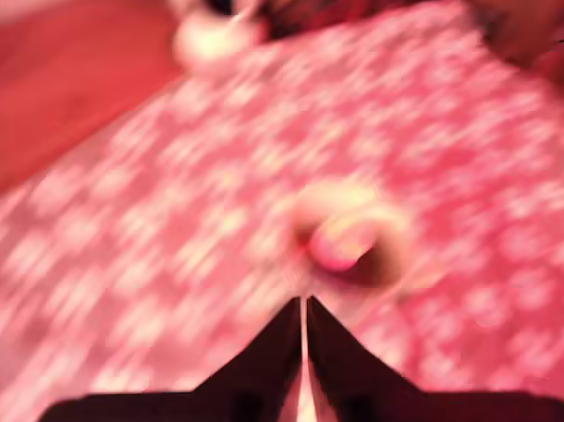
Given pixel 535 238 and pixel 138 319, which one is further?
pixel 535 238

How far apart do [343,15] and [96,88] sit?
0.254 metres

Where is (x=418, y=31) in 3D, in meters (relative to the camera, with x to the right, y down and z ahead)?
(0.162, -0.214, 0.502)

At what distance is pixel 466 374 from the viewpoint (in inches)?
11.36

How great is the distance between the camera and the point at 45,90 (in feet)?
1.327

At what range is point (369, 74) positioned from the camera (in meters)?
0.460

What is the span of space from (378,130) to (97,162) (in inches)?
10.39

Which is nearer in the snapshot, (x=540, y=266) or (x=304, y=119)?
(x=540, y=266)

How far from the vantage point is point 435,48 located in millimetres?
501

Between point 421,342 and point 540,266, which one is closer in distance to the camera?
point 421,342

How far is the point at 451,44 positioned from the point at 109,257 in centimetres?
45.5

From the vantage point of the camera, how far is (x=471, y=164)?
0.406 m

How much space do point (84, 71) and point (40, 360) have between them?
0.943 ft

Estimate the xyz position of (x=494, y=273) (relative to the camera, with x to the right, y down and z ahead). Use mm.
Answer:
(172, 51, 338)

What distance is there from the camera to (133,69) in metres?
0.435

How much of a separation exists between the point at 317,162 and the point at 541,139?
239mm

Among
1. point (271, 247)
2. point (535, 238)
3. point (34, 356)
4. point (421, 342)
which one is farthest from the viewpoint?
point (535, 238)

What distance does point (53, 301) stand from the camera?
288mm

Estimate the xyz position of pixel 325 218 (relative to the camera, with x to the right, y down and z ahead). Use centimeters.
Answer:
(2.9, 0.5, 27.6)

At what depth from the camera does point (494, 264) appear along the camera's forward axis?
1.127ft

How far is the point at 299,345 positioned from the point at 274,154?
29.4cm

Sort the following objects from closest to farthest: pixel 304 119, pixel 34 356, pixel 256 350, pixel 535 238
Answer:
pixel 256 350, pixel 34 356, pixel 535 238, pixel 304 119

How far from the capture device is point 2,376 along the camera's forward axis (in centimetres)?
25.7
